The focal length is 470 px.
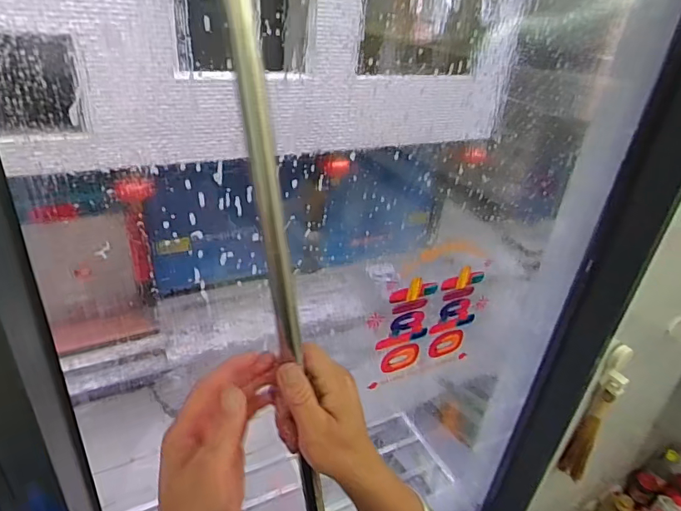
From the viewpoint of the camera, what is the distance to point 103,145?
17.60 inches

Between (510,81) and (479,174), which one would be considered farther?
(479,174)

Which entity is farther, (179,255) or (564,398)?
(564,398)

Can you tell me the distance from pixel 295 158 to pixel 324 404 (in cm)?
28.8

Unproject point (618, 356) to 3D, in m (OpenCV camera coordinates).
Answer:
(0.631, 0.230, 1.060)

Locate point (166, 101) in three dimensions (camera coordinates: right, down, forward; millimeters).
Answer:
(-172, -151, 459)

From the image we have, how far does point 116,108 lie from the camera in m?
0.445

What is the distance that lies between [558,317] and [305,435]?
904 millimetres

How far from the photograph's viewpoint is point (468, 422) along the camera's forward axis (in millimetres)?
1614

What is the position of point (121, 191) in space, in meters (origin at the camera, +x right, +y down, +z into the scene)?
(-0.221, -0.065, 0.469)

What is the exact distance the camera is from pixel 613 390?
3.553ft

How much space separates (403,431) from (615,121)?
1497 millimetres

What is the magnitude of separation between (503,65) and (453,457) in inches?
59.53

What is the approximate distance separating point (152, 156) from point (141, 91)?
0.062 metres

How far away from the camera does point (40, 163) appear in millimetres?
426

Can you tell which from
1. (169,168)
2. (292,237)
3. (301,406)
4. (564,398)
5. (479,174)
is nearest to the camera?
(301,406)

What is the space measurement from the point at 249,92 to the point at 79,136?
9.63 inches

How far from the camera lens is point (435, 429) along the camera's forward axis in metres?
1.770

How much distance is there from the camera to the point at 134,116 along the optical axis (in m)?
0.452

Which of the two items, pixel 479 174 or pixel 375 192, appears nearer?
pixel 375 192

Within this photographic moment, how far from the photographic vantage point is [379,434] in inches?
79.93

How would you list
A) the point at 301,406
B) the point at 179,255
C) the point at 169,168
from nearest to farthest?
1. the point at 301,406
2. the point at 169,168
3. the point at 179,255

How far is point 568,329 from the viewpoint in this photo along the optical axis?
1.098 m
